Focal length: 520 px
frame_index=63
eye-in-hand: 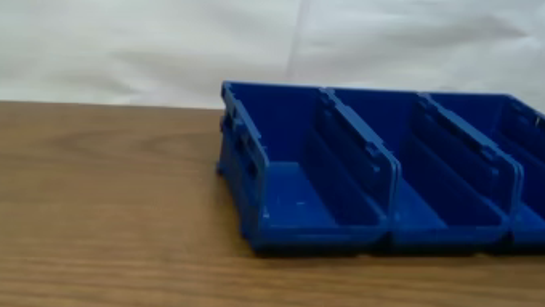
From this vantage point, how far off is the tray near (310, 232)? About 37.9 cm.
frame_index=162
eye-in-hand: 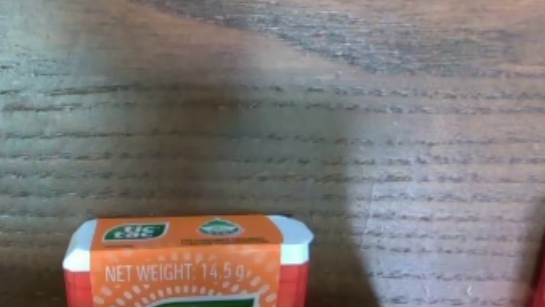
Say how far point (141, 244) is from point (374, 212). The distance is about 4.3 cm.
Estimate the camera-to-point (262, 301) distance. Somewhere near 8.3 cm.
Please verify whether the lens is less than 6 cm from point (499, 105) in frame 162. no
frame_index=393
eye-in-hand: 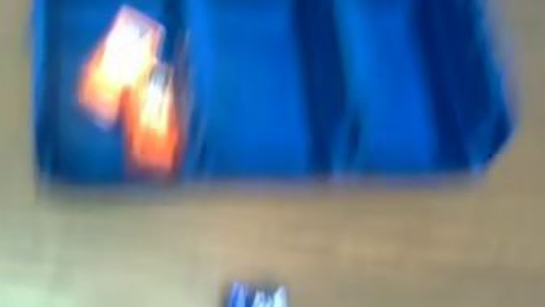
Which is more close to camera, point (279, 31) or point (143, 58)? Point (143, 58), by the look of it.
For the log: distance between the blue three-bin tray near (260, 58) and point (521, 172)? ~22.2 cm
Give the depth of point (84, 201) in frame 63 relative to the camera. Approximately 40.7 cm.
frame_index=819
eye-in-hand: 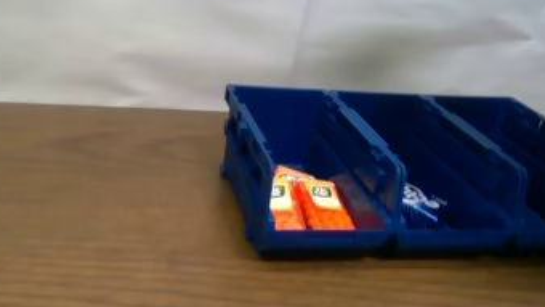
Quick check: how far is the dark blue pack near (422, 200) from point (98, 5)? Best guess: 36.8 cm.
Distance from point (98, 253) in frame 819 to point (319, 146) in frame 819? Looks like 23.2 cm.
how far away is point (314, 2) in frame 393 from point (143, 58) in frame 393 approx 12.7 cm
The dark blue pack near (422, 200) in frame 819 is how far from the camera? The dark blue pack near (422, 200) in frame 819 sits about 47.2 cm away.
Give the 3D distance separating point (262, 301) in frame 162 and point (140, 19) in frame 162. Estimated: 4.9 cm.
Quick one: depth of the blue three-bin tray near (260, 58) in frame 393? Close to 41.0 cm.
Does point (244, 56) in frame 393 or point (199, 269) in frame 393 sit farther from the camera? The more distant is point (244, 56) in frame 393.
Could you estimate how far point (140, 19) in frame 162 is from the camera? That's 8.3 cm.
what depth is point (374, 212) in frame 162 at Somewhere near 9.8 cm.
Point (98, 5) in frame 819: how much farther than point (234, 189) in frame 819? 7.2 cm behind.
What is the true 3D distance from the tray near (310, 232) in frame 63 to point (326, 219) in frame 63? Around 7.2 cm.
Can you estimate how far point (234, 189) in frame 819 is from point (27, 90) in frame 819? My estimate is 27.6 cm.
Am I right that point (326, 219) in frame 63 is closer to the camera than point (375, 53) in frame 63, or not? yes
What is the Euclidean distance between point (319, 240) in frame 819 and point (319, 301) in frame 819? Just about 4.4 cm.
